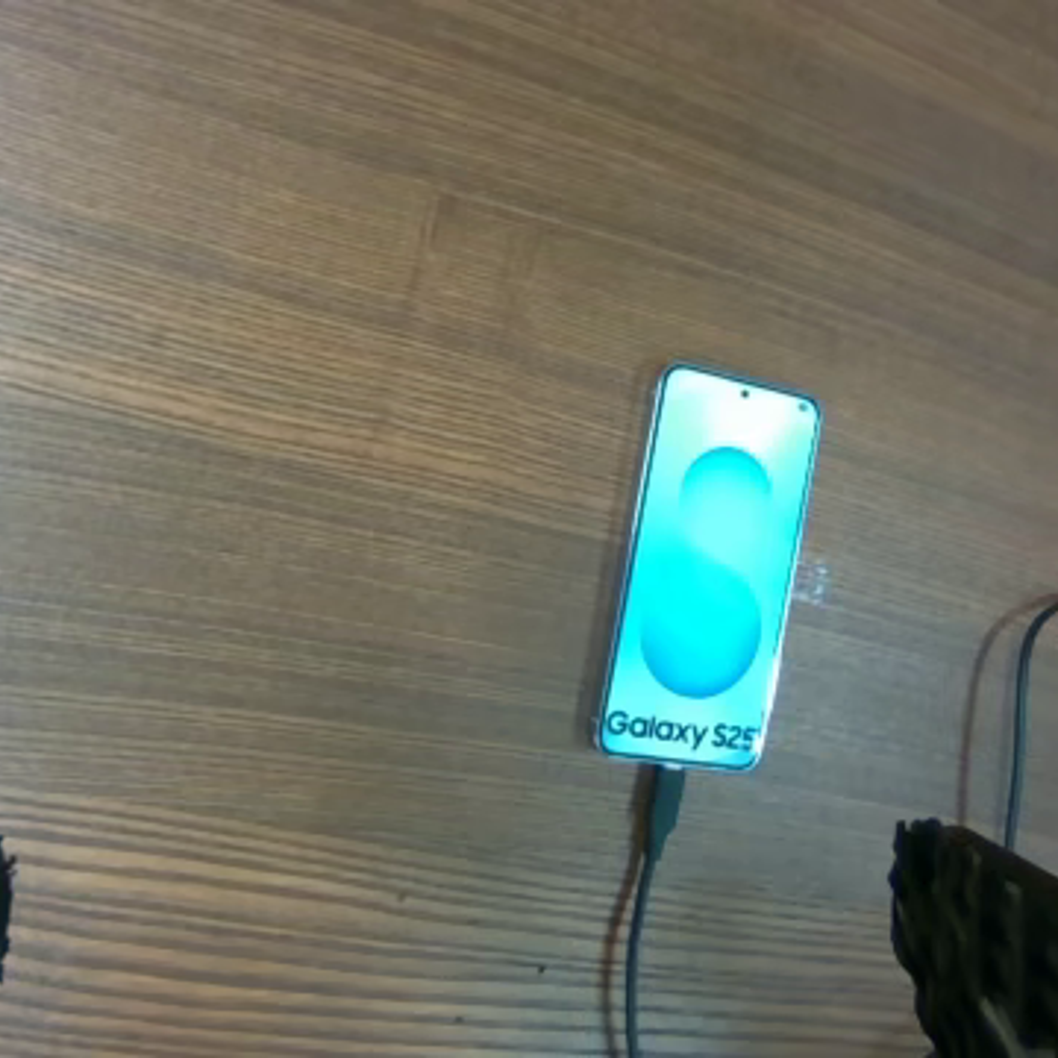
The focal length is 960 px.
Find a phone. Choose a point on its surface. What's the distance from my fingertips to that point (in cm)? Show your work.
Where the fingertips would meet: at (459, 869), depth ~ 9.5 cm
Phone: at (692, 674), depth ~ 35.6 cm
Forward = object depth - fingertip depth = 35.6 - 9.5 = 26.1 cm
Right of the fingertips ~ 8.4 cm
Down from the fingertips ~ 1.9 cm
Straight-line distance = sqrt(forward**2 + right**2 + down**2) = sqrt(26.1**2 + 8.4**2 + 1.9**2) = 27.5 cm
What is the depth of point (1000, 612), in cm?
41.2
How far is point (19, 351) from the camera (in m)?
0.290
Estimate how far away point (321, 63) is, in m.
0.314
